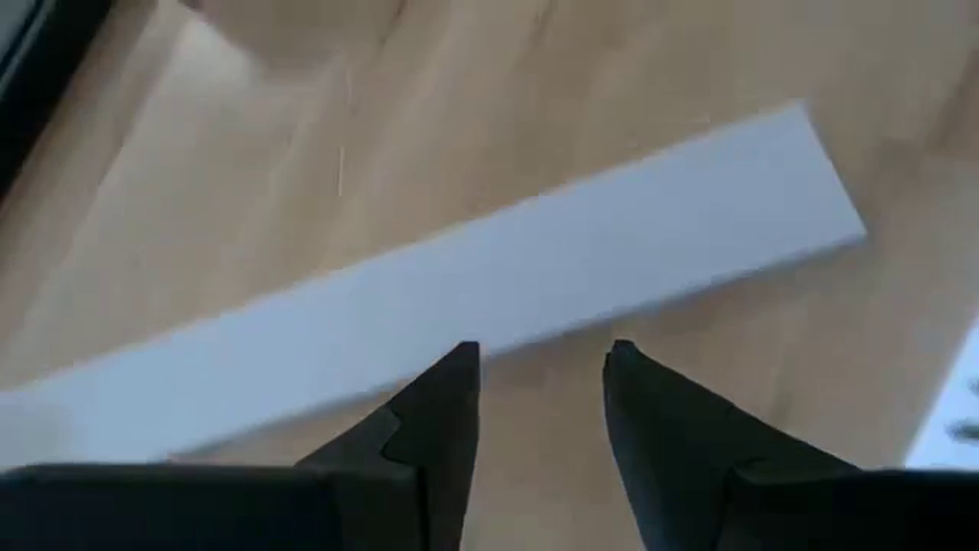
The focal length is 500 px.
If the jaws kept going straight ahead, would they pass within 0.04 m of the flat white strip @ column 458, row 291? Yes.
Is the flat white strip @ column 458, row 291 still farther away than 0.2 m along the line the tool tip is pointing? No.
